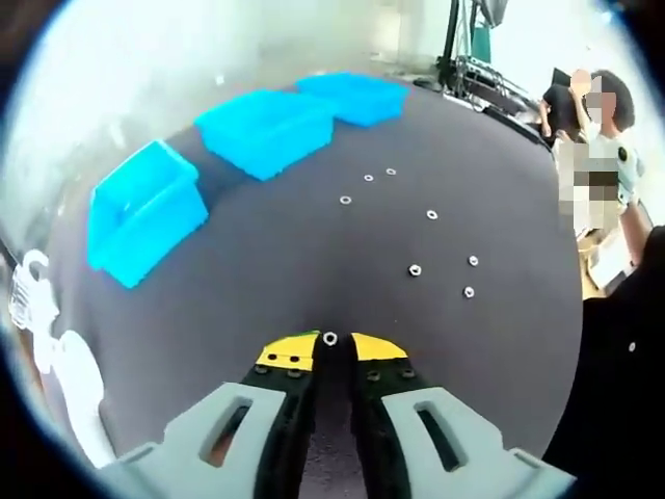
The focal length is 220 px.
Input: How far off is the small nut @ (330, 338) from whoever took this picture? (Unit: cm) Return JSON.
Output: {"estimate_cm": 12.3}
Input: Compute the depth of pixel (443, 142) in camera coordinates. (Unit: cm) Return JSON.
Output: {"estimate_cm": 28.2}
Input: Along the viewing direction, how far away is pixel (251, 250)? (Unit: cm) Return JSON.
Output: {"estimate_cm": 16.0}
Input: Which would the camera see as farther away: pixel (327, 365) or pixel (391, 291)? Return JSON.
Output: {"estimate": "pixel (391, 291)"}
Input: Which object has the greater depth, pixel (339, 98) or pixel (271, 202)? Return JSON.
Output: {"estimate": "pixel (339, 98)"}
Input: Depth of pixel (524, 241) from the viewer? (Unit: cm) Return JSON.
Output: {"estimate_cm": 17.4}
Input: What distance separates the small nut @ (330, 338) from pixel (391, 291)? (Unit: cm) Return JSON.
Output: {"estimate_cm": 5.1}
